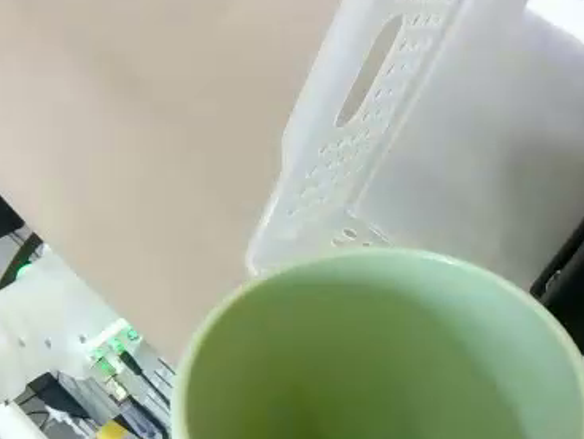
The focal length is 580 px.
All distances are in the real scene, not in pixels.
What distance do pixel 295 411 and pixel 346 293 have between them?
34 mm

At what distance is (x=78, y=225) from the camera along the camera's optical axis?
471mm

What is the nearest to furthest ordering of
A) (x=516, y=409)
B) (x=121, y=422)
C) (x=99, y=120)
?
1. (x=516, y=409)
2. (x=99, y=120)
3. (x=121, y=422)

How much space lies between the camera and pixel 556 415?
0.10 metres

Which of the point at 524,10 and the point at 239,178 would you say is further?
the point at 239,178

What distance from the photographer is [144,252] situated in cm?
43.3

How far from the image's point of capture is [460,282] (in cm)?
11.5

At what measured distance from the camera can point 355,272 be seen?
0.12m

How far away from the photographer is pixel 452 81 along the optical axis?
0.26 metres

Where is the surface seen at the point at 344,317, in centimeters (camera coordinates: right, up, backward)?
(1.2, -2.2, -12.8)

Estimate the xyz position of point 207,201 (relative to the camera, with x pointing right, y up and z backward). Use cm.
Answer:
(-5.5, 1.2, -37.5)

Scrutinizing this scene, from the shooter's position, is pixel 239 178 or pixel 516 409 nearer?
pixel 516 409

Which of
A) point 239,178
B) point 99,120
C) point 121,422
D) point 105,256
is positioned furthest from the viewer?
point 121,422

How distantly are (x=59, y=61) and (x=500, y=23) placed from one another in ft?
1.07

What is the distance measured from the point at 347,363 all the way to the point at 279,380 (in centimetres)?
1.7

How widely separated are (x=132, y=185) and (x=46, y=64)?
12.8 centimetres

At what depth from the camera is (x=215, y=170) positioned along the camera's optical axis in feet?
1.18

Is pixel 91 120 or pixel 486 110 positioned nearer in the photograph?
pixel 486 110

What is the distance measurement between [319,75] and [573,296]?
0.13 meters

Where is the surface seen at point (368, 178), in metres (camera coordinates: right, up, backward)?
(0.039, 0.021, -0.299)

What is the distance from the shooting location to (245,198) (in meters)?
0.35

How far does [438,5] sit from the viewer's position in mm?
225

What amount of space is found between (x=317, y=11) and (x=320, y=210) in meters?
0.10
